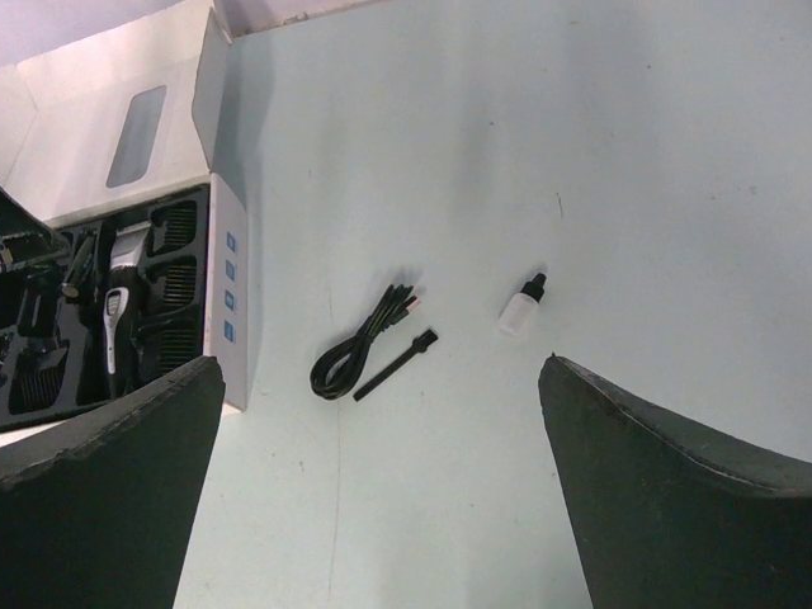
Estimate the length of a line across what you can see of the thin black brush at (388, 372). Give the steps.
Physical size ≈ 7.9 cm
Opposite edges: (358, 400), (434, 331)
Size in pixels = sqrt((434 - 358)^2 + (400 - 331)^2) = 103 px
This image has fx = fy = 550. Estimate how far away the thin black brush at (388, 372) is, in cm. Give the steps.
Distance = focal length * physical size / size in pixels = 550 * 7.9 / 103 = 42.2 cm
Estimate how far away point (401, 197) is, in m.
0.494
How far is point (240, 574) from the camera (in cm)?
39.0
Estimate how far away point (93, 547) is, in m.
0.084
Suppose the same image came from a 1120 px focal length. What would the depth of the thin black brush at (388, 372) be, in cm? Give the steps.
Distance = focal length * physical size / size in pixels = 1120 * 7.9 / 103 = 85.9 cm
